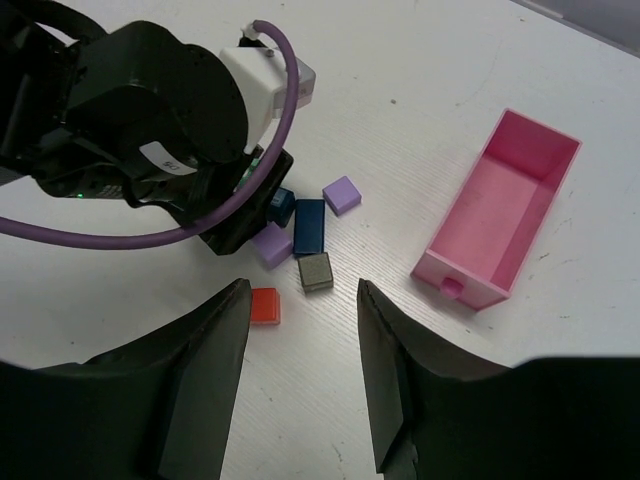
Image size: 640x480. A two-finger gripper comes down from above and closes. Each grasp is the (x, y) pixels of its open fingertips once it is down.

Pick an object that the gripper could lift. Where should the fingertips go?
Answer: [[250, 309], [292, 308]]

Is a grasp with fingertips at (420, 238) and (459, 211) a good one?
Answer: No

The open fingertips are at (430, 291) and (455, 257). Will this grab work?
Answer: Yes

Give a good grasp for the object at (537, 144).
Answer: [[499, 230], [539, 272]]

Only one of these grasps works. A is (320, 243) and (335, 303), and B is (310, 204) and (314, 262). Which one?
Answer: A

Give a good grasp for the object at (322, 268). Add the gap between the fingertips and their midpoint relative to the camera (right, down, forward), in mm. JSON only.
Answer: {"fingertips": [[290, 280], [342, 270]], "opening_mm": 52, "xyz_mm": [-4, 29, 383]}

